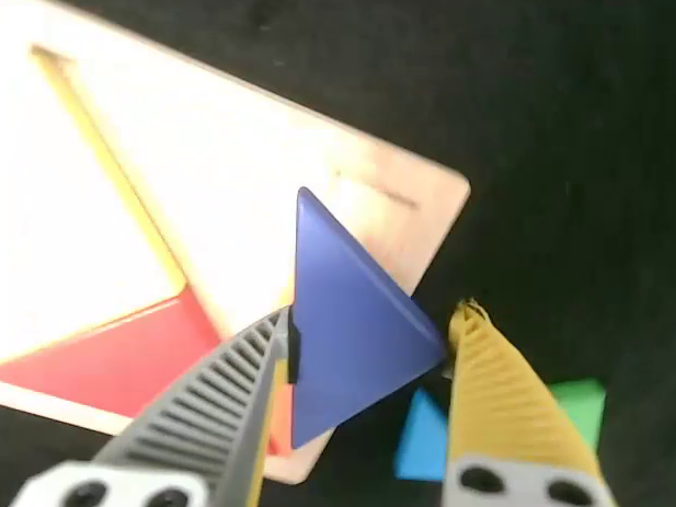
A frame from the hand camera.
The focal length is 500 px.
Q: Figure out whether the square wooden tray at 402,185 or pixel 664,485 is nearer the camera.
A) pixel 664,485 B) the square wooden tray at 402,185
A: B
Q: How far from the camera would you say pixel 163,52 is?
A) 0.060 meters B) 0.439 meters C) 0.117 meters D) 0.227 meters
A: C
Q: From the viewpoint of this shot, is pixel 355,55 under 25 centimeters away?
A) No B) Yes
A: B
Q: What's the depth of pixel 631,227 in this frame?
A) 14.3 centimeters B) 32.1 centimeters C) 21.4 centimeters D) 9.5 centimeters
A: A
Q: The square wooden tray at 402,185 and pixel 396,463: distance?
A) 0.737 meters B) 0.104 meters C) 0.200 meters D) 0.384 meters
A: B
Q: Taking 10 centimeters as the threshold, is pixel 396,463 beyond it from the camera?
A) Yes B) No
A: A
